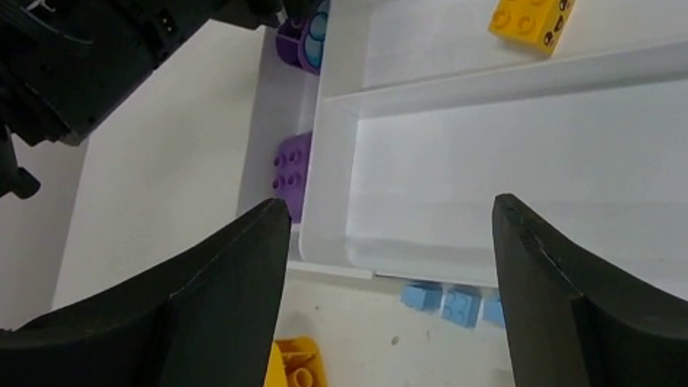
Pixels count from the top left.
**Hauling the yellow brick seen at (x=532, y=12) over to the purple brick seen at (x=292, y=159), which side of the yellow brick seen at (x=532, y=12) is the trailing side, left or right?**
Right.

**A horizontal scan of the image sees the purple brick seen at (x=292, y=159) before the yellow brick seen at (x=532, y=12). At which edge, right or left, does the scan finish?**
Right.

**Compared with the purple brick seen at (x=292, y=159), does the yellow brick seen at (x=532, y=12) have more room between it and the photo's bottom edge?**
Yes.

